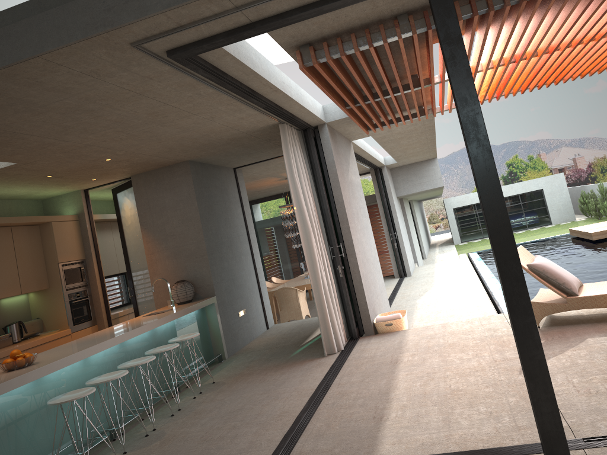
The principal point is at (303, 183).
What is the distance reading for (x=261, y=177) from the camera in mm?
11727

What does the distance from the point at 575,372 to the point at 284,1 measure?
141 inches

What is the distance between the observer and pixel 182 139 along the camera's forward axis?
6431 millimetres

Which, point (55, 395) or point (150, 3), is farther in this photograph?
point (55, 395)

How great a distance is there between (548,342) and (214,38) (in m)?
4.15

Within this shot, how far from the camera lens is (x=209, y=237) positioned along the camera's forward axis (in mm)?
7902

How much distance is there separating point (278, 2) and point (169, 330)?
4679mm

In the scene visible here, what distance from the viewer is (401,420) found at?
393 centimetres

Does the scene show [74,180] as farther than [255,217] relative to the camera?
No

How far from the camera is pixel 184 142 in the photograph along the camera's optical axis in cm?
661

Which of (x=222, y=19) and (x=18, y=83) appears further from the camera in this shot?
(x=18, y=83)

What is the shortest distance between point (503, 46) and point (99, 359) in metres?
4.92

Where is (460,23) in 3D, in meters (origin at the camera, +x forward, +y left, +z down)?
(3.85, -1.15, -1.18)

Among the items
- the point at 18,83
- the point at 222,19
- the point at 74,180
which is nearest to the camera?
the point at 222,19

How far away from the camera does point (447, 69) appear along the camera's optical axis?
3.03 metres

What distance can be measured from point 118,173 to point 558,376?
6.12 m

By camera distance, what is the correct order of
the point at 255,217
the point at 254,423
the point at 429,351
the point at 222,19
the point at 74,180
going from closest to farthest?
the point at 222,19 → the point at 254,423 → the point at 429,351 → the point at 74,180 → the point at 255,217

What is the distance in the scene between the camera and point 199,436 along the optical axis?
4.49 meters

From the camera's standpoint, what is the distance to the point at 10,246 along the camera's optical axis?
23.5ft

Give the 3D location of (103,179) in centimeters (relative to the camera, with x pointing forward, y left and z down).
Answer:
(790, 302, -6)

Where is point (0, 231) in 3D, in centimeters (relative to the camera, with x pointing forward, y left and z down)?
(704, 408, 65)

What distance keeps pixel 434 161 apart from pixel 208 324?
1069 centimetres

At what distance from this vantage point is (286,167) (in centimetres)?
660
